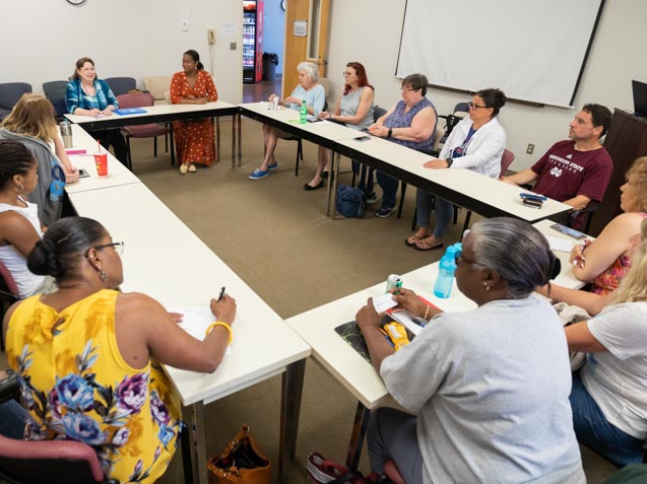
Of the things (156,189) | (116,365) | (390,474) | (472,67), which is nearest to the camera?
(116,365)

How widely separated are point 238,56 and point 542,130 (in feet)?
16.8

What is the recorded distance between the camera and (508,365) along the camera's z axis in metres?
1.03

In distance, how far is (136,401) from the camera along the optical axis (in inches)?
46.5

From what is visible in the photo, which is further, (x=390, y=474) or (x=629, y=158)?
(x=629, y=158)

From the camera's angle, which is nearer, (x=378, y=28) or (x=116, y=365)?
(x=116, y=365)

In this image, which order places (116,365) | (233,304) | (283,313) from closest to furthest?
(116,365), (233,304), (283,313)

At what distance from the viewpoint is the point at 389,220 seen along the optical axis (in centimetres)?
445

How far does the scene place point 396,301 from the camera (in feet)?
5.75

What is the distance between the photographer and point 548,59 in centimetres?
514

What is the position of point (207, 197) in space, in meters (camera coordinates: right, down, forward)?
(-1.17, -0.45, 4.68)

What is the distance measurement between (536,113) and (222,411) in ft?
16.5

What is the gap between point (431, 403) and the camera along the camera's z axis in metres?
1.23

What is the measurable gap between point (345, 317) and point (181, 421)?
26.8 inches

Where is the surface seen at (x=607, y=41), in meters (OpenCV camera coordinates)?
(2.96, -2.08, 4.70)

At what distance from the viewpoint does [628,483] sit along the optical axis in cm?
99

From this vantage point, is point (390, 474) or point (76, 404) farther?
point (390, 474)

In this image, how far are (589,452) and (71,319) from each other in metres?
2.25

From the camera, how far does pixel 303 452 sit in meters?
1.99

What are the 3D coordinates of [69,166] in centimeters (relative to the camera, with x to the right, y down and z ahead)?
(-158, -47, 292)

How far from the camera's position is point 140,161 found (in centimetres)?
565

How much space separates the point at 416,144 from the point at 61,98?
479 centimetres

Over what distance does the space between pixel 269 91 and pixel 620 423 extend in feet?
32.5
